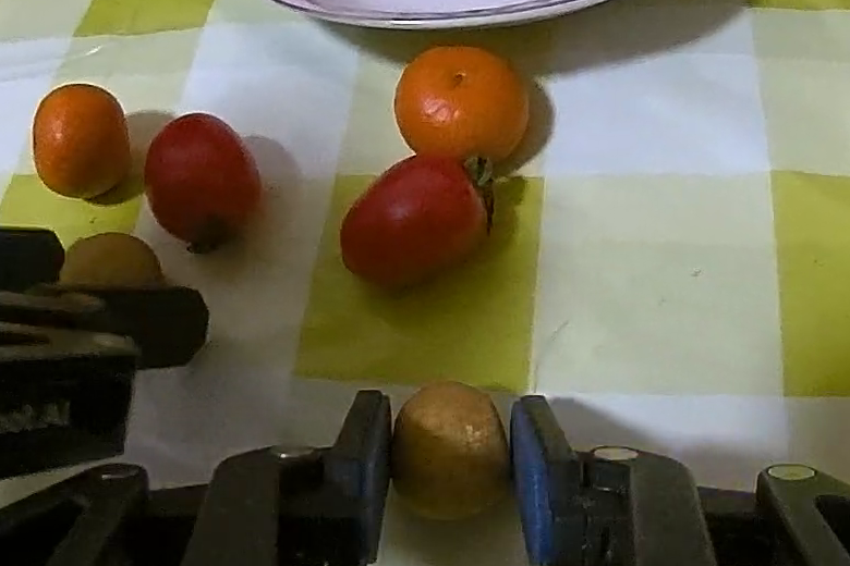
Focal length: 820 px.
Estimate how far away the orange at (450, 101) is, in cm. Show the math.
Actual size ~ 3.3 cm
Opposite edges: (394, 97), (528, 108)
Size in pixels = sqrt((528 - 394)**2 + (108 - 97)**2) = 134 px
Depth = focal length * actual size / size in pixels = 820 * 3.3 / 134 = 20.2 cm
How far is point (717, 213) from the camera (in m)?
0.188
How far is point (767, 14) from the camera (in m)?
0.215
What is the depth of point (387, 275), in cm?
18.6
